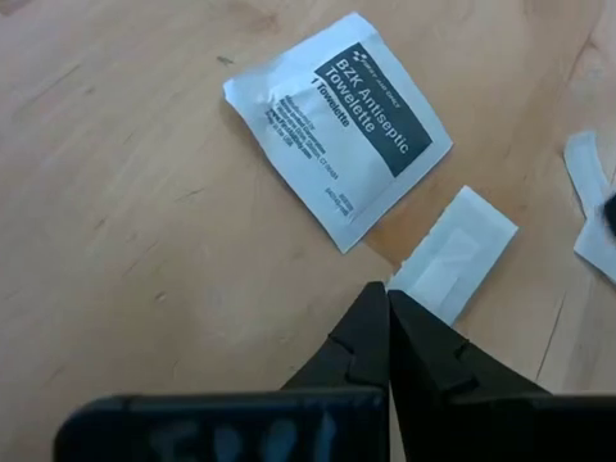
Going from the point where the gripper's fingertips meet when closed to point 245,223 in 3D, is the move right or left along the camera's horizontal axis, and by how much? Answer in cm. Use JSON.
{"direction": "left", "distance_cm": 3.9}

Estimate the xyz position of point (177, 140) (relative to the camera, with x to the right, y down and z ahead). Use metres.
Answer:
(-0.036, -0.025, 0.119)

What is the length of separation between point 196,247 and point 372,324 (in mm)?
54

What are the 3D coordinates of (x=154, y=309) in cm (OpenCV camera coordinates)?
(-3.8, 2.0, 10.7)

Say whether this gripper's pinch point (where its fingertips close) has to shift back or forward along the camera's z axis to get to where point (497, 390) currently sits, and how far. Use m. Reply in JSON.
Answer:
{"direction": "back", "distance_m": 0.051}

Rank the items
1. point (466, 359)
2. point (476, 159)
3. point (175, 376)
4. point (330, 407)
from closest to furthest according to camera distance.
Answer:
point (330, 407), point (466, 359), point (175, 376), point (476, 159)

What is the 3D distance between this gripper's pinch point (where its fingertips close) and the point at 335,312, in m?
0.017

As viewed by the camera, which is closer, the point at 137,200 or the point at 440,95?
the point at 137,200

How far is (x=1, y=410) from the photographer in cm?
9.5

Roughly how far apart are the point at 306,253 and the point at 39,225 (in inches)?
2.58

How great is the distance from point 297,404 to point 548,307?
12.9cm

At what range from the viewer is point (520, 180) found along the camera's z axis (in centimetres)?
14.2

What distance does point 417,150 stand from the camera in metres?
0.132

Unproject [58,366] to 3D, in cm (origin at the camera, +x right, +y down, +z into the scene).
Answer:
(-5.6, 3.1, 10.0)

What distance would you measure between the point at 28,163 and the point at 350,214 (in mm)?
83

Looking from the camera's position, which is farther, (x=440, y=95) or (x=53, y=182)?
(x=440, y=95)

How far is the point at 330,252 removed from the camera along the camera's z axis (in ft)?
0.396

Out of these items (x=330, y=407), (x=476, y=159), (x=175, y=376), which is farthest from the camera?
(x=476, y=159)

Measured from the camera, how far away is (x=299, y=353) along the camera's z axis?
0.366 ft

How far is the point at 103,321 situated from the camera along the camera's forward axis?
10.4cm

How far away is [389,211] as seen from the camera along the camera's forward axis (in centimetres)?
12.8

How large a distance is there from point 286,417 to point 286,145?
0.307 feet

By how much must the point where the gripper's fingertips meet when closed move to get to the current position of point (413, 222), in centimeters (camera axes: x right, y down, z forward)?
(1.2, -2.3, 2.1)

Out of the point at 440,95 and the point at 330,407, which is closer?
the point at 330,407

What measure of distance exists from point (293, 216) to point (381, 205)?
0.090 ft

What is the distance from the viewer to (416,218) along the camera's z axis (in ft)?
0.424

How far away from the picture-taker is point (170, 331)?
0.106 meters
